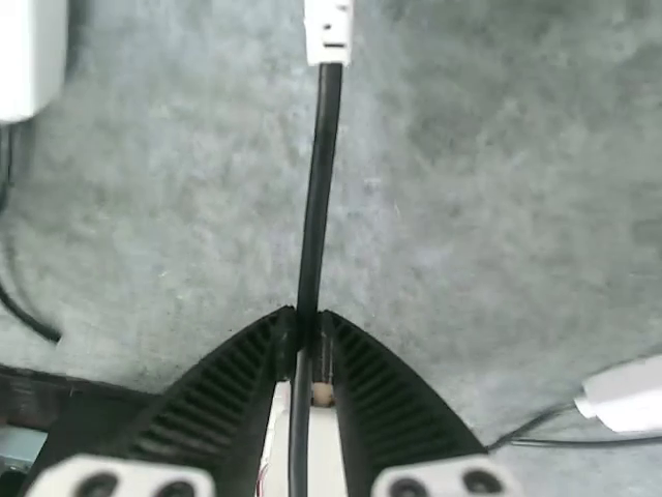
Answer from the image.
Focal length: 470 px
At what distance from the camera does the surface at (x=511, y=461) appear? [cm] around 29.1 cm
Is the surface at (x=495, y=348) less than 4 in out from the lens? no
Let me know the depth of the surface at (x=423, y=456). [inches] around 3.3 in
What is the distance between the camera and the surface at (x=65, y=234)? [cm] around 17.9 cm
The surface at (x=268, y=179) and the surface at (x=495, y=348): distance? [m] around 0.133 m
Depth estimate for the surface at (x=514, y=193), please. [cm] around 16.0 cm
